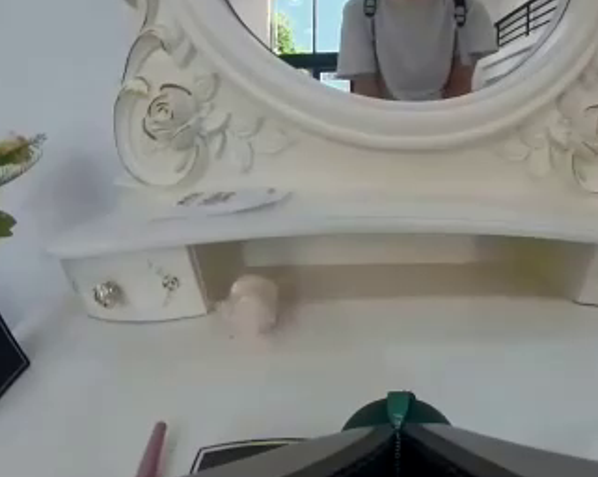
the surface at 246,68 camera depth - 11.1 inches
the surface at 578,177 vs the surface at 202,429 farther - the surface at 578,177
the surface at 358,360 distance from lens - 7.4 inches
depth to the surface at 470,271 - 11.5 inches
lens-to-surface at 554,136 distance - 9.5 inches
